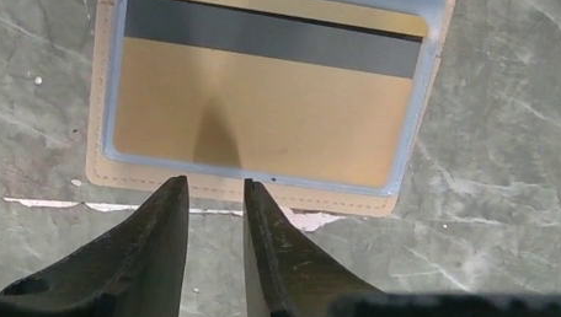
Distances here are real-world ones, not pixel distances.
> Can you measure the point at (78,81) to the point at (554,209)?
~17.1 centimetres
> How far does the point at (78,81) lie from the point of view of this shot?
~16.0 centimetres
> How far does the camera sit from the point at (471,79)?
~17.5 centimetres
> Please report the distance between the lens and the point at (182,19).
~14.7 centimetres
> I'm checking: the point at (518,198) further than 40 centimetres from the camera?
no
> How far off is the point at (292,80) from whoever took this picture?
~15.7 centimetres
